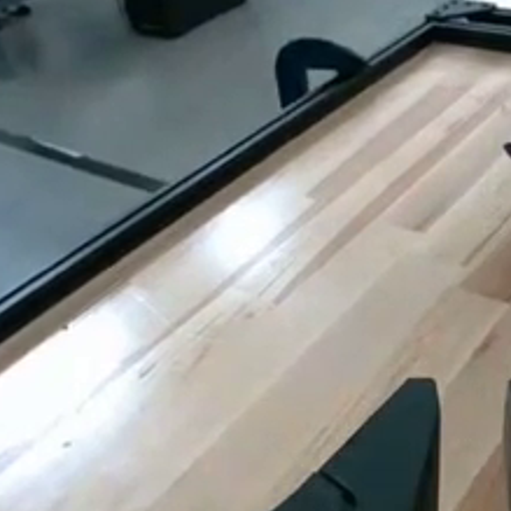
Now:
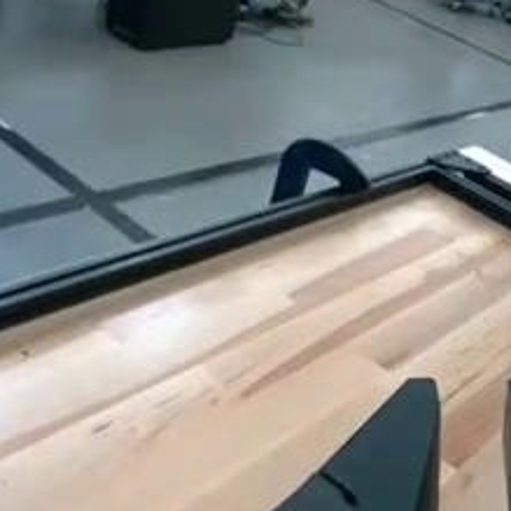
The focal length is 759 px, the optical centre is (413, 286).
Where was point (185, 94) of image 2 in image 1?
[225, 64]
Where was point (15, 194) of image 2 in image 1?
[106, 213]
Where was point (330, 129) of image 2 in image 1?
[371, 44]
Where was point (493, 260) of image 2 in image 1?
out of view
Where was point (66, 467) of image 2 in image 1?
[120, 415]
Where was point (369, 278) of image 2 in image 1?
[388, 152]
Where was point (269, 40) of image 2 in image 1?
out of view
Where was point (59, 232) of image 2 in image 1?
hidden
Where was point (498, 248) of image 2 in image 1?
out of view
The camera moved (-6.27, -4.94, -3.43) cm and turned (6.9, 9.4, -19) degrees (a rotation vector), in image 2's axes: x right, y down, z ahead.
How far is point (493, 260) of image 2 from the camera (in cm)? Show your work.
In image 1: out of view, so can't triangulate
Depth ≈ 80.0 cm
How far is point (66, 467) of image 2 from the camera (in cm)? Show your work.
In image 1: (120, 415)
Lens distortion: small
With the camera's turn undone = (120, 415) rotated by (-6.9, -9.4, 19) degrees = (-87, 388)
Shift in x = -87 - 66 = -153 px
Pixels from centre = -87 - 413 = -500 px
Depth = (focal length · move right - pixels from centre · move ahead) / shift = (759 · (-6.27) - (-500) · (-3.43)) / (-153) = (-4758.93 - 1715) / (-153) = -6473.93 / (-153) = 42.3 cm
